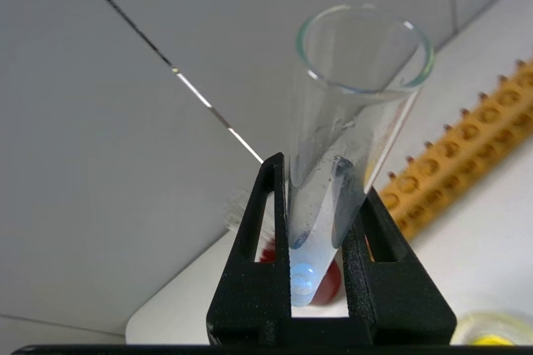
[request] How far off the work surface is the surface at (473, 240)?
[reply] Approx. 0 millimetres.
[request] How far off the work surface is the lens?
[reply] Approx. 416 millimetres.
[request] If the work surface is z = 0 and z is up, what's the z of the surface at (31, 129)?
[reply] Approx. 321 millimetres.
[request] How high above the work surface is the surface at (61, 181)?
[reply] Approx. 259 millimetres.
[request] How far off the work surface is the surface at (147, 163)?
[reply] Approx. 199 millimetres.
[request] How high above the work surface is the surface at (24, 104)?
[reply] Approx. 342 millimetres.
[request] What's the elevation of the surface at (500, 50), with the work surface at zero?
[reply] Approx. 0 millimetres.
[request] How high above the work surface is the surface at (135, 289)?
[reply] Approx. 39 millimetres.
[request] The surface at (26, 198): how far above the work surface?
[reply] Approx. 271 millimetres.
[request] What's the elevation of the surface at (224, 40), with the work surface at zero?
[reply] Approx. 255 millimetres.
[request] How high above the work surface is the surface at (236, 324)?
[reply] Approx. 356 millimetres.
